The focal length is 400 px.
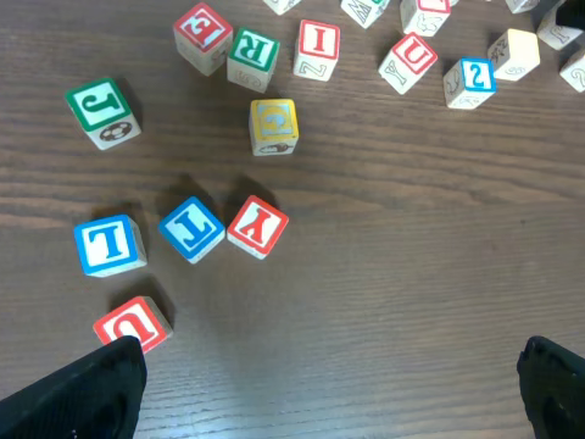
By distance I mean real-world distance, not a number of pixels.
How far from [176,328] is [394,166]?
202mm

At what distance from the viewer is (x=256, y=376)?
0.271 metres

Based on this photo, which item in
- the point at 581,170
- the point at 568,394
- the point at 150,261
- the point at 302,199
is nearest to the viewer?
the point at 568,394

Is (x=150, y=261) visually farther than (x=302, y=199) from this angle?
No

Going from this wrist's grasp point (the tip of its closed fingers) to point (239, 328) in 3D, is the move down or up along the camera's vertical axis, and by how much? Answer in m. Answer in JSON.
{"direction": "down", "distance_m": 0.041}

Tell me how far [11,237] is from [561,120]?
45.5 cm

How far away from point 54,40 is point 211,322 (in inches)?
8.98

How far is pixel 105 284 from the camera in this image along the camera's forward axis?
26.8 centimetres

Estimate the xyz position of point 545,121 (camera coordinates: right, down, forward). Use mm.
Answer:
(237, -92, 350)

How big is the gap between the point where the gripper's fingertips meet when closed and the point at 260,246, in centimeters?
16.5

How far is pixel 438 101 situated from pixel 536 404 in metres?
0.300

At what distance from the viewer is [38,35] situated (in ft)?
0.964

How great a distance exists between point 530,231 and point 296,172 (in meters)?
0.209

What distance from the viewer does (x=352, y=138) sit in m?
0.315

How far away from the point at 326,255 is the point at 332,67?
143 millimetres

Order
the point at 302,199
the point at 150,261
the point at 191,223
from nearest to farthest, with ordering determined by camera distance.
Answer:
1. the point at 191,223
2. the point at 150,261
3. the point at 302,199

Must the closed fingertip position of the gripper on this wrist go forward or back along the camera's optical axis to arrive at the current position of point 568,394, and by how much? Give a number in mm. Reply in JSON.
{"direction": "back", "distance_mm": 26}

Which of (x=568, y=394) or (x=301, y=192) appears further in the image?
(x=301, y=192)

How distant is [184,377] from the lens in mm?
264

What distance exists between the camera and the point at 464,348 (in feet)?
0.972

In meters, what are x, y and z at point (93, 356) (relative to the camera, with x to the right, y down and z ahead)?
(-0.040, 0.028, 0.084)

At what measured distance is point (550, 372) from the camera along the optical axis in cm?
7.6

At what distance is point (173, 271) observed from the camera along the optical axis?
10.86 inches

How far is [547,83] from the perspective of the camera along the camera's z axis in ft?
1.178

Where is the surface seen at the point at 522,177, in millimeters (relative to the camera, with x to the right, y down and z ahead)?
(204, -38, 334)

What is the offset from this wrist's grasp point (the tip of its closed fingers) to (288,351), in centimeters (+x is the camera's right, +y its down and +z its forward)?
(-1.0, 5.8, 18.2)

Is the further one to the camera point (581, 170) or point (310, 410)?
point (581, 170)
